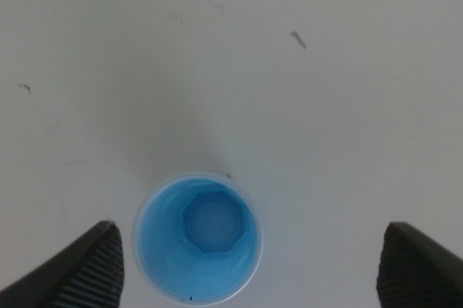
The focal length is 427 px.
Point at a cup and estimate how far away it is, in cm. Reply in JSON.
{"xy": [199, 237], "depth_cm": 31.7}
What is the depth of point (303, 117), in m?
0.319
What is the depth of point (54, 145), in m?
0.337
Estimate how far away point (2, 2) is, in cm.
35.3
